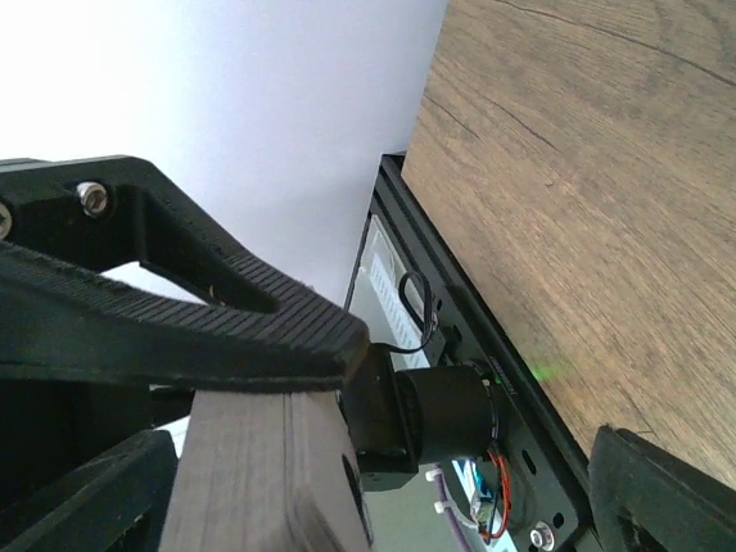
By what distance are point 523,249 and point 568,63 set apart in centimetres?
11.1

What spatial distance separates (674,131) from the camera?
21.6 centimetres

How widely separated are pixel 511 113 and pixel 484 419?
199 mm

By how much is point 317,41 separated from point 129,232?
402 millimetres

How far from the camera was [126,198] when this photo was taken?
0.350ft

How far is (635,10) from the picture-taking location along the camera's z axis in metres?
0.236

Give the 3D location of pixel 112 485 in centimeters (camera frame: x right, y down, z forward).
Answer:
(-3.7, 3.1, 7.3)

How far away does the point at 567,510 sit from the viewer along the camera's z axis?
0.267 meters

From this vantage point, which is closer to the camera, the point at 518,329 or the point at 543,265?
the point at 543,265

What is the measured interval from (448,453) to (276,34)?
1.229 ft

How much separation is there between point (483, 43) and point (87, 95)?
335 millimetres

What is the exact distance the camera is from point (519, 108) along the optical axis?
320 millimetres

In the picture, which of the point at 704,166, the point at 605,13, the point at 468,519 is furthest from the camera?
the point at 468,519

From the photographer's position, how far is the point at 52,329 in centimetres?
7.0

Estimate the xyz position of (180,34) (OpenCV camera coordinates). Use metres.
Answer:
(-0.159, -0.205, 0.423)

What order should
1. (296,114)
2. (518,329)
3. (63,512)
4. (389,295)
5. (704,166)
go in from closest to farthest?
(63,512) < (704,166) < (518,329) < (296,114) < (389,295)

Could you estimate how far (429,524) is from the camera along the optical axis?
0.446 metres

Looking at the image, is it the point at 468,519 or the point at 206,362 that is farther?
the point at 468,519

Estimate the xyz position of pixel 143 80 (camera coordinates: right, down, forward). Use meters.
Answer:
(-0.197, -0.172, 0.439)

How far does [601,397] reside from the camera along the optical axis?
0.258 m

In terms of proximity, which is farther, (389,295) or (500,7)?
(389,295)

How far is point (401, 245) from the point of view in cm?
50.3

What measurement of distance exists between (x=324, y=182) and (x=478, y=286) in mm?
252
